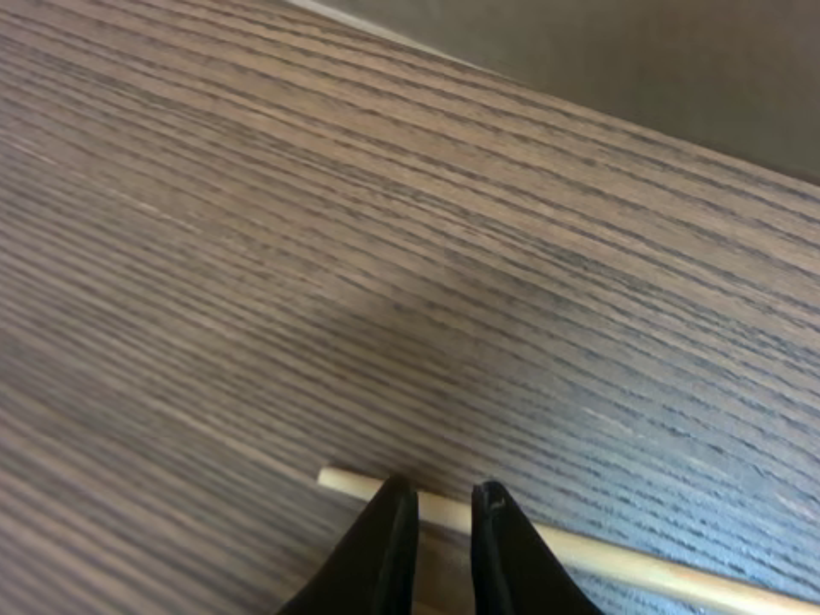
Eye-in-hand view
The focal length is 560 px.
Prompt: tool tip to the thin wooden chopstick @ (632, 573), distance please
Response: 5.5 cm.

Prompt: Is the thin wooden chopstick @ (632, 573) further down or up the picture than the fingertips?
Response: Down.

